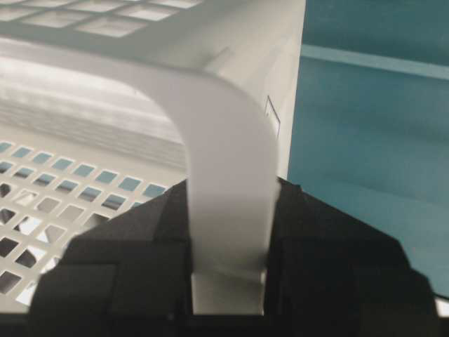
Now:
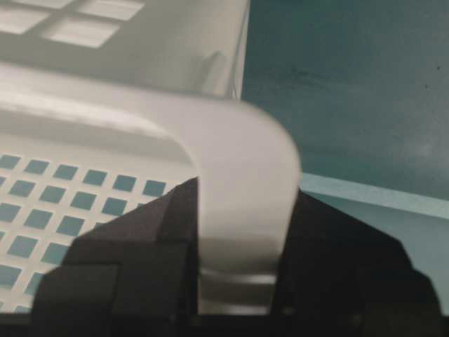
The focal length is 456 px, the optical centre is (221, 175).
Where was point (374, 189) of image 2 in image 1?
[437, 67]
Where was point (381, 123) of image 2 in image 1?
[440, 23]
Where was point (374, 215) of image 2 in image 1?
[438, 86]
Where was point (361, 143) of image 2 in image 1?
[429, 37]
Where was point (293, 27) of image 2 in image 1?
out of view
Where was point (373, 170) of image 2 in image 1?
[436, 54]
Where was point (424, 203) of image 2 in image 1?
out of view
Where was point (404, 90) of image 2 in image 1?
out of view
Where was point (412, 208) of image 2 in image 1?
out of view
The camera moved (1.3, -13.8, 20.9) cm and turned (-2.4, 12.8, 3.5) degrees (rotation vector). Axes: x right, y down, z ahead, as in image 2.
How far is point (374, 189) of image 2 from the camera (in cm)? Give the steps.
Match in image 1: (437, 67)
Lens distortion: small
With the camera's turn undone = (437, 67) rotated by (2.4, -12.8, -3.5) degrees = (317, 46)
Parallax in y = 46 − 189 = -143 px
Pixels from centre = 46 − 175 = -129 px
Depth = (focal length × move down − pixels from centre × move ahead) / parallax = (456 × (-13.8) − (-129) × 20.9) / (-143) = (-6292.8 − (-2696.1)) / (-143) = -3596.7 / (-143) = 25.2 cm
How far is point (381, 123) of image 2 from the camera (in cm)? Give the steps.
Match in image 1: (440, 23)
Lens distortion: small
With the camera's turn undone = (440, 23) rotated by (2.4, -12.8, -3.5) degrees = (318, 4)
Parallax in y = 4 − 123 = -119 px
Pixels from centre = 4 − 175 = -171 px
Depth = (focal length × move down − pixels from centre × move ahead) / parallax = (456 × (-13.8) − (-171) × 20.9) / (-119) = (-6292.8 − (-3573.9)) / (-119) = -2718.9 / (-119) = 22.8 cm
